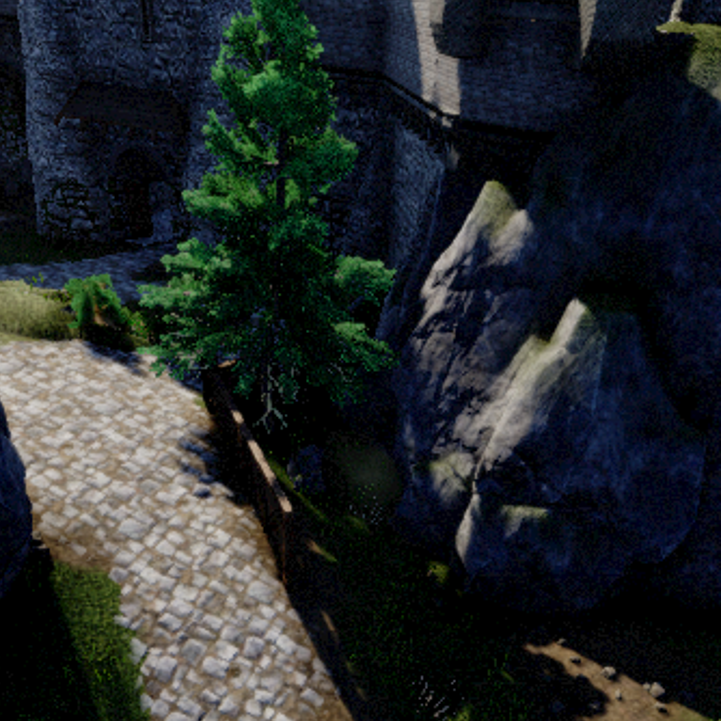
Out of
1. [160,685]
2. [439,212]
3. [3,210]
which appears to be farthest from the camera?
[3,210]

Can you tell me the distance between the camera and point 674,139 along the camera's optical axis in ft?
47.2

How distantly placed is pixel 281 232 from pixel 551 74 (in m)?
6.96

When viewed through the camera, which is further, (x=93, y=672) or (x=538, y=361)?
(x=538, y=361)

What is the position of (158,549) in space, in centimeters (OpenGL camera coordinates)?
(-385, -366, -1297)

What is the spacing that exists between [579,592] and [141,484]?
30.7ft

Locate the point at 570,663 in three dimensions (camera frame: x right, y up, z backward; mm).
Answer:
(4127, -5947, -12687)

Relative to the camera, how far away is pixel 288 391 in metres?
14.3

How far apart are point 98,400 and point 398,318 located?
832cm

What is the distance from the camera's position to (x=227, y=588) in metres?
12.5

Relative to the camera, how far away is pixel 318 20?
2779cm

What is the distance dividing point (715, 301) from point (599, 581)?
20.0 feet

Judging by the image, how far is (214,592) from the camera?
488 inches

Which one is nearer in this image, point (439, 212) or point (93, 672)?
point (93, 672)

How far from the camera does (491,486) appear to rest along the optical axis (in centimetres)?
1445

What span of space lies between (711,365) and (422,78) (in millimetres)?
11740

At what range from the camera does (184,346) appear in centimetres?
1659

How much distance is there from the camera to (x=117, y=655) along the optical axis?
36.7 feet

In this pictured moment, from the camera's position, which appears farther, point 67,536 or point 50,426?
point 50,426

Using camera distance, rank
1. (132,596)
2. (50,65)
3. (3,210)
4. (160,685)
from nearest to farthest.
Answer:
(160,685) → (132,596) → (50,65) → (3,210)

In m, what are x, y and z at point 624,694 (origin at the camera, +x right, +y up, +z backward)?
(4.95, -6.24, -12.00)

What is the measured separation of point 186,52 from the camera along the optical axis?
94.4ft

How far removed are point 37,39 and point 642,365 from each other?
28188 mm
